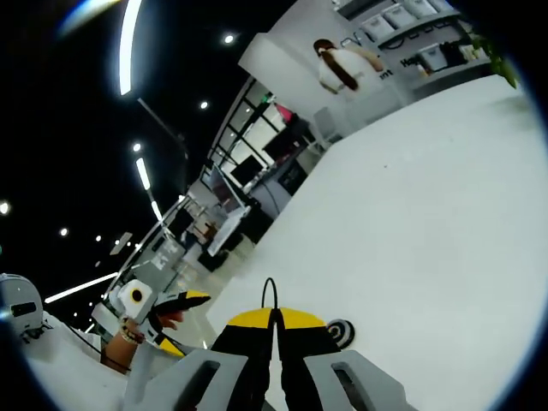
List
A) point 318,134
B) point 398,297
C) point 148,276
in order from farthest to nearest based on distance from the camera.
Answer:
point 148,276 → point 318,134 → point 398,297

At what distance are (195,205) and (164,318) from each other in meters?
5.319

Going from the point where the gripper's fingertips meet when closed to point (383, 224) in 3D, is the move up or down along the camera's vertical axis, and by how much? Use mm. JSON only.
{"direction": "up", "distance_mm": 49}

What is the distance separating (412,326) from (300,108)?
8.428 feet

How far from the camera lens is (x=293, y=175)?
234.8 centimetres

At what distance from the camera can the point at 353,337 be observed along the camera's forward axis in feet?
0.586

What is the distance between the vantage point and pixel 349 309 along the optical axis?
0.223 metres

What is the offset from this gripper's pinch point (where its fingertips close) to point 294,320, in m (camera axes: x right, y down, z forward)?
(0.006, -0.009, -0.042)

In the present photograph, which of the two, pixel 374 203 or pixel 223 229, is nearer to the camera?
pixel 374 203

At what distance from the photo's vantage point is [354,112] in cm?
97.4

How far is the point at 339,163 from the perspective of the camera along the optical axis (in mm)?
725

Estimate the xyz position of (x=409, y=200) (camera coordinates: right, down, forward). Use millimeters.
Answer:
(256, -33, 279)

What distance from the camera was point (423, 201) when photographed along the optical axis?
24.7 centimetres

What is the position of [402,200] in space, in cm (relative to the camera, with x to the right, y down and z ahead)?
(25.0, -3.4, 29.4)

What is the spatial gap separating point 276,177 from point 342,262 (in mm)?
2033

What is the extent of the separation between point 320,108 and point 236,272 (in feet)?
7.075

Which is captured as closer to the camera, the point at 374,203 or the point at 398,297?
the point at 398,297

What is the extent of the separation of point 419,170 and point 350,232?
22.2 centimetres

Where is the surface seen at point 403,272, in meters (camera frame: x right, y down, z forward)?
(0.177, 0.076, 0.198)

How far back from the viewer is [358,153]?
648 millimetres

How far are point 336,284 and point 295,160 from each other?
2.259m

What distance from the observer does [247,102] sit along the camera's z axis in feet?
10.456

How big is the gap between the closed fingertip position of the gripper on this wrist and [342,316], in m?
0.156

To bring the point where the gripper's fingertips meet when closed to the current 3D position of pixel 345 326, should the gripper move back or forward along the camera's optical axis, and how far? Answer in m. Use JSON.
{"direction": "forward", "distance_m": 0.062}

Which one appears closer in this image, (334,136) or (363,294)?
(363,294)

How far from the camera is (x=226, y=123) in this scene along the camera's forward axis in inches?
148.56

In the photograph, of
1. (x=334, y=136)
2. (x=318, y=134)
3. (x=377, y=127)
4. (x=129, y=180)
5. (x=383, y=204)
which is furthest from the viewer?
(x=129, y=180)
